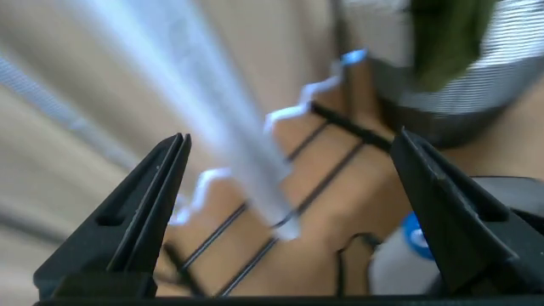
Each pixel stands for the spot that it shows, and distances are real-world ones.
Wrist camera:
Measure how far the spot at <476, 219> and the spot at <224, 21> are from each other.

~73.8 centimeters

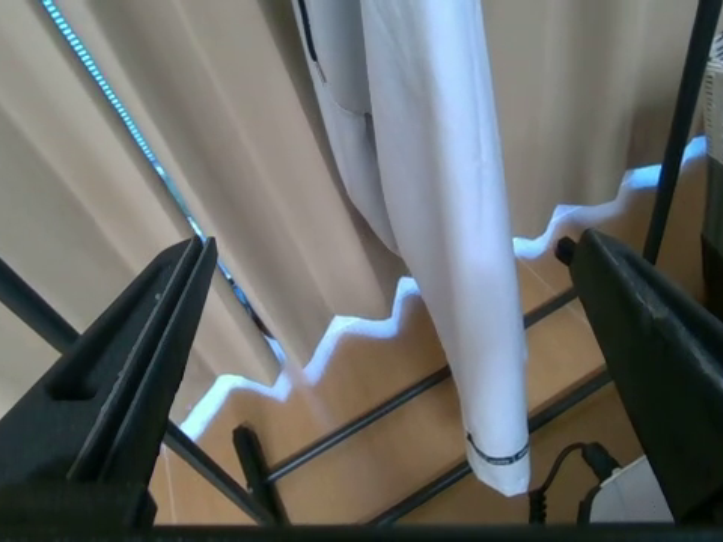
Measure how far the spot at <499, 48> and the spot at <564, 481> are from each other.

~63.8 centimeters

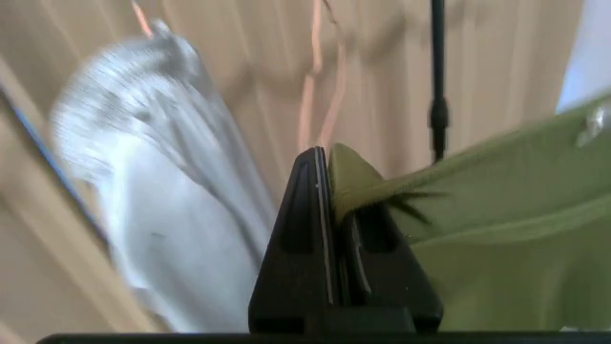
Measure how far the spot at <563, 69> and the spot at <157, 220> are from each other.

~115.9 centimeters

